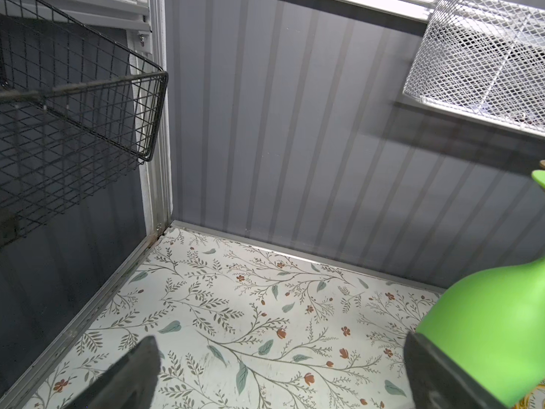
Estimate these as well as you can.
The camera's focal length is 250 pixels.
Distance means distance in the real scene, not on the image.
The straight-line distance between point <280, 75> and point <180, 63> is 0.182 m.
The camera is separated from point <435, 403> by 0.076 m.
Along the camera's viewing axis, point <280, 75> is 0.437 m out.
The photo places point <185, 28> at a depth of 0.430 m.
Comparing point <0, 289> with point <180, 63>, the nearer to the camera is point <0, 289>.
